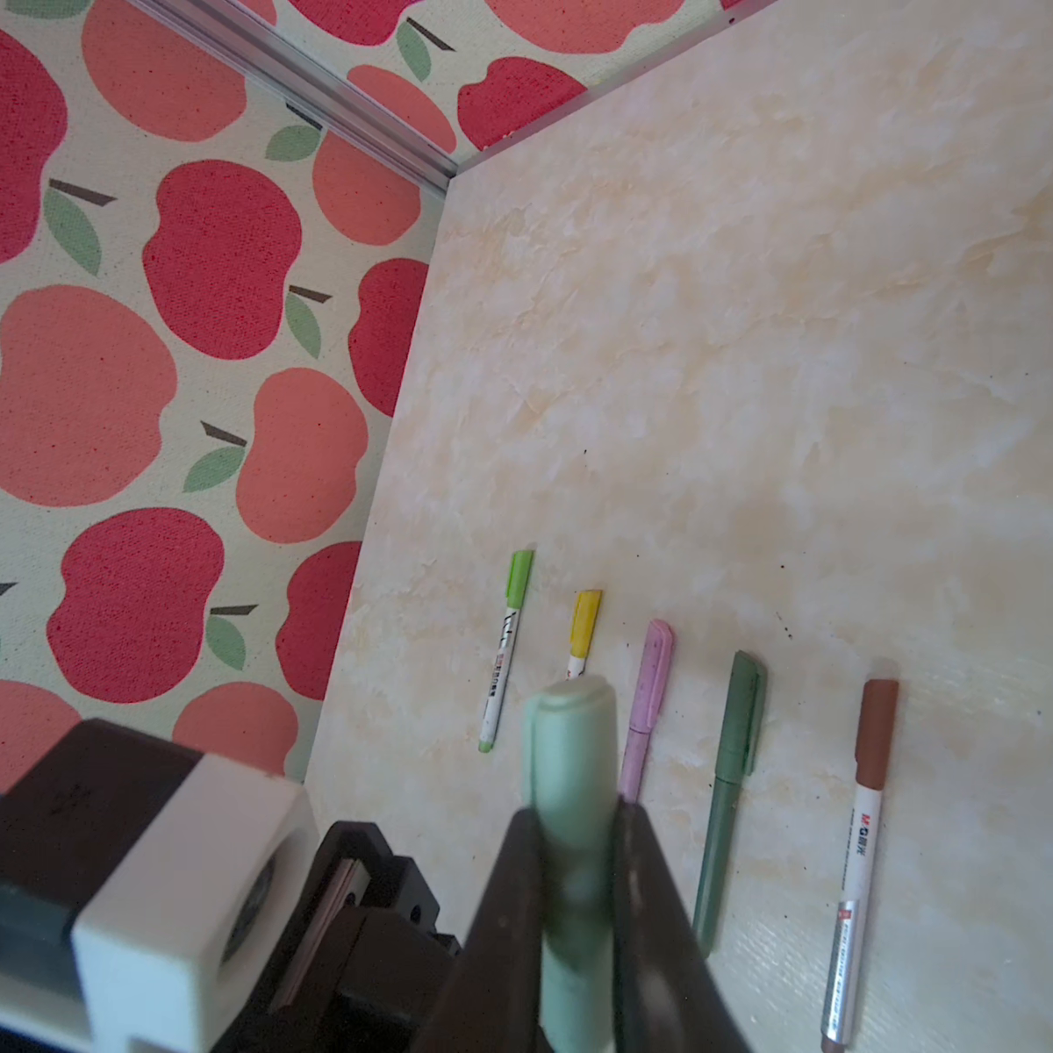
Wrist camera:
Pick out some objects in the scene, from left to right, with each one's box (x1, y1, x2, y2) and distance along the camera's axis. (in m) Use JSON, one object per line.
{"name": "green and white marker", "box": [478, 549, 534, 753], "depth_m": 0.441}
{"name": "yellow marker", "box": [567, 590, 602, 678], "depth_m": 0.380}
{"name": "pink marker", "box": [619, 620, 675, 804], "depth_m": 0.329}
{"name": "dark green marker", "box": [692, 651, 766, 956], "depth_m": 0.287}
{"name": "brown and white marker", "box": [821, 679, 899, 1053], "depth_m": 0.246}

